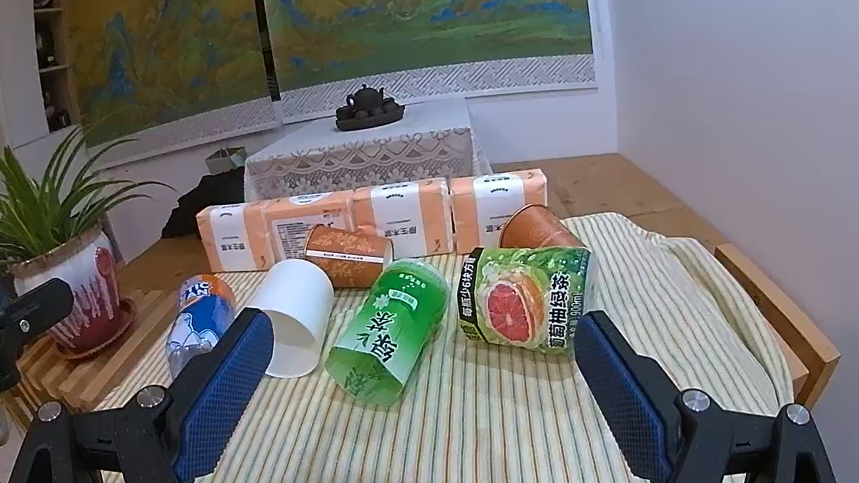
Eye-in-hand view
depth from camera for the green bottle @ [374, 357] 255 mm
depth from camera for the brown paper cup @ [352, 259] 410 mm
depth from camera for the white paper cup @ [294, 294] 317 mm
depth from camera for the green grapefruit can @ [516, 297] 280 mm
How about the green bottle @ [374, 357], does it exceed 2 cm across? yes
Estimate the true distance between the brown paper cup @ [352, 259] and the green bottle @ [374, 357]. 166 mm
